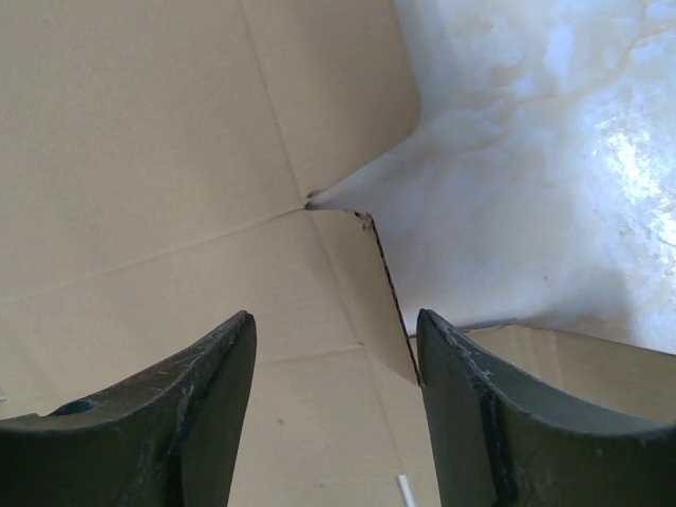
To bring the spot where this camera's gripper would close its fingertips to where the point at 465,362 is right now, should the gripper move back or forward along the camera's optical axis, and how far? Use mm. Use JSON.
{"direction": "back", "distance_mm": 50}

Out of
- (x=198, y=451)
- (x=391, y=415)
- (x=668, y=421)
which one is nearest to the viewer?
(x=198, y=451)

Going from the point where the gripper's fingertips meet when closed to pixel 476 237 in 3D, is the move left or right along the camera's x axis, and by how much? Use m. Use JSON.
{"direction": "right", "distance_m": 0.049}

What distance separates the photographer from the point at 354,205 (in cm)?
17.4

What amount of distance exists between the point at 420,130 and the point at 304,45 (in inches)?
2.11

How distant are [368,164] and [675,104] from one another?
96 millimetres

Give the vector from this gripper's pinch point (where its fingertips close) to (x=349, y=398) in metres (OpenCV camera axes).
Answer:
(0.005, 0.041, 0.047)

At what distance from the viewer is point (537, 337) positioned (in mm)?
159

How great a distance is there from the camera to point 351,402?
0.196 metres

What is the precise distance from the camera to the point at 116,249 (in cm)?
22.8

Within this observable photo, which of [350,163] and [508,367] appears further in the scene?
[350,163]

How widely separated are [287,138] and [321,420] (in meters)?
0.123

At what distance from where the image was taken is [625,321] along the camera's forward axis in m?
0.147

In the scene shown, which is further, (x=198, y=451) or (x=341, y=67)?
(x=341, y=67)

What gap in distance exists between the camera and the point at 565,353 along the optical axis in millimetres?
156

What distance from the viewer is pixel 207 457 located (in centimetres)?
9.7

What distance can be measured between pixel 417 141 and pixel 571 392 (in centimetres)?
10.4

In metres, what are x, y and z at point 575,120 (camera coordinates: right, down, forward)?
(0.074, -0.041, 0.140)

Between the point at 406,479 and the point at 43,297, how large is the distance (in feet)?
0.714

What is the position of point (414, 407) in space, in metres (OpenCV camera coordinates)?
(0.031, 0.062, 0.184)

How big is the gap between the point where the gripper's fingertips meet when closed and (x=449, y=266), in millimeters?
47

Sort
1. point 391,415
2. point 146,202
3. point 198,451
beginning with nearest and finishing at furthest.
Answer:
point 198,451, point 391,415, point 146,202

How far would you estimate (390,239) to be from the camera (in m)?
0.172

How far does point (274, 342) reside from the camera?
20.4 cm

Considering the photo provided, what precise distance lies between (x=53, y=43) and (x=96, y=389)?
181 mm

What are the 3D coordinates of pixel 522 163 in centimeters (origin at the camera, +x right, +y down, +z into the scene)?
(6.1, -3.0, 14.8)

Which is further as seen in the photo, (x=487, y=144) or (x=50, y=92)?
(x=50, y=92)
